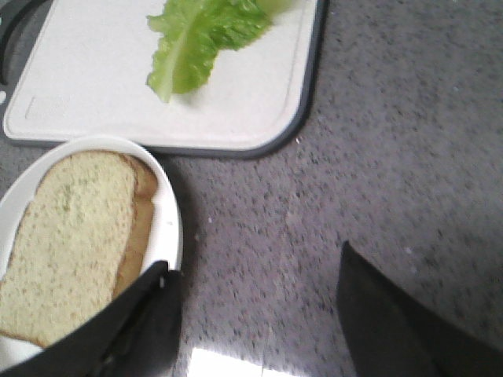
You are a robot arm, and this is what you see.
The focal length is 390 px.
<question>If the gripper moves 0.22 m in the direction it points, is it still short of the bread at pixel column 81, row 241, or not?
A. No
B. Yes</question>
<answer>A</answer>
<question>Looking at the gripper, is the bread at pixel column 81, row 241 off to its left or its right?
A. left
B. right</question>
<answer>A</answer>
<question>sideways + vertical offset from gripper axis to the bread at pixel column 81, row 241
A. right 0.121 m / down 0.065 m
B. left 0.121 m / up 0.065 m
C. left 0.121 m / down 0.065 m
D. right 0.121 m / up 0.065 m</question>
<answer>C</answer>
